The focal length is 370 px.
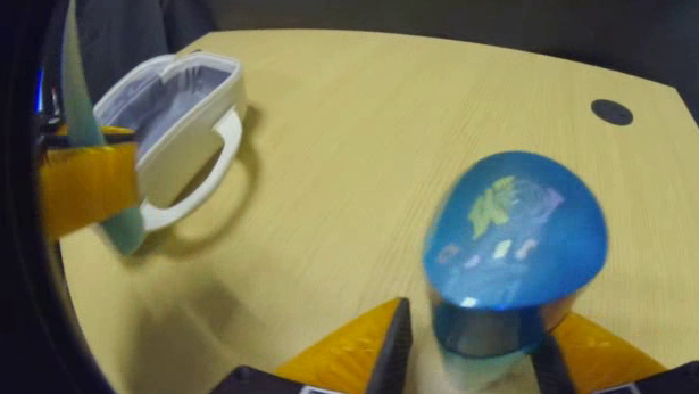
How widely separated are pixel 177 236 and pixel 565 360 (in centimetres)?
32.6

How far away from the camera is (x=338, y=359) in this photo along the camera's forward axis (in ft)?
0.360

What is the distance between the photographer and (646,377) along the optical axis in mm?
62

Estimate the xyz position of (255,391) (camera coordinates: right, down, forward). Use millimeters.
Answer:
(-30, 57, 85)

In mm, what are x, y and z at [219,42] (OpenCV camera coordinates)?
(-301, -354, 705)

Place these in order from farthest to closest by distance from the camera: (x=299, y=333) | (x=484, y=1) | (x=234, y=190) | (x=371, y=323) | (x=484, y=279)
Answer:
1. (x=484, y=1)
2. (x=234, y=190)
3. (x=299, y=333)
4. (x=371, y=323)
5. (x=484, y=279)

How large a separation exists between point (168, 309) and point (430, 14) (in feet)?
1.975

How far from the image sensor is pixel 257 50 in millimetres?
619

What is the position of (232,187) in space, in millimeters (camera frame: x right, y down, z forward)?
(-117, -10, 355)

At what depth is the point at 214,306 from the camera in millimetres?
263

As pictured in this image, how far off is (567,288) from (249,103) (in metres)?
0.464

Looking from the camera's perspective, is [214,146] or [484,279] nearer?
[484,279]

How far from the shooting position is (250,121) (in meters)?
0.434

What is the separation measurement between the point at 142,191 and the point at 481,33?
55.6 centimetres

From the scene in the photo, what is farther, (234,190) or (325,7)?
(325,7)

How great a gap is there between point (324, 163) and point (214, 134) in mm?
128

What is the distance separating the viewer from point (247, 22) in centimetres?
73.2

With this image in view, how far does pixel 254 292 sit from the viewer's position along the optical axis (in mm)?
265

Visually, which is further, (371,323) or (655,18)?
(655,18)

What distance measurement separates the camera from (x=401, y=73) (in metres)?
0.469

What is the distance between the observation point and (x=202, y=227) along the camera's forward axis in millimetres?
325

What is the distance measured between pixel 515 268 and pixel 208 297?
257mm

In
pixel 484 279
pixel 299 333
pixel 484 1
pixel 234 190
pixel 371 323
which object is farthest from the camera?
pixel 484 1
